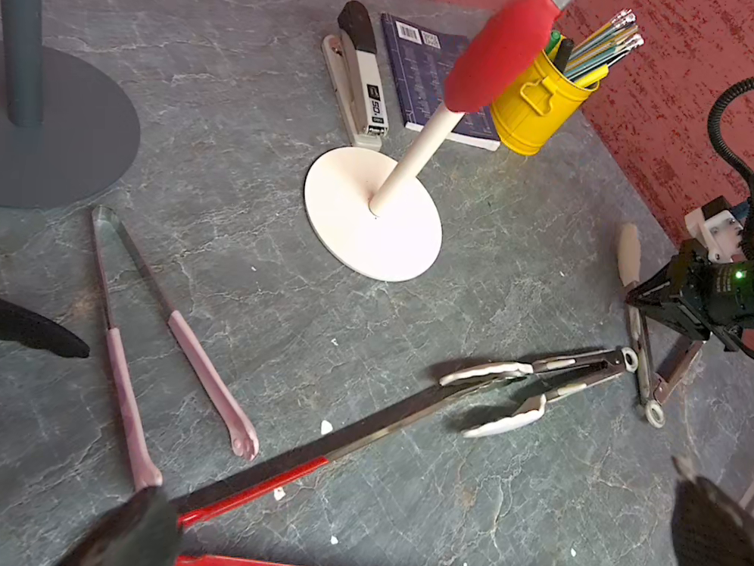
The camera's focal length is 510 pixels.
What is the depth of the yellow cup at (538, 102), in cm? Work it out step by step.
True span ≈ 10.7 cm
Opposite edges: (501, 141), (563, 76)
Span in pixels = √((563 − 501)² + (141 − 76)²) = 90 px
Distance from the camera = focal length × true span / span in pixels = 510 × 10.7 / 90 = 60.6 cm
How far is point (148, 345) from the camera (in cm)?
32.1
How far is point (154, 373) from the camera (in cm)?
31.4
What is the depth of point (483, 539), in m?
0.365
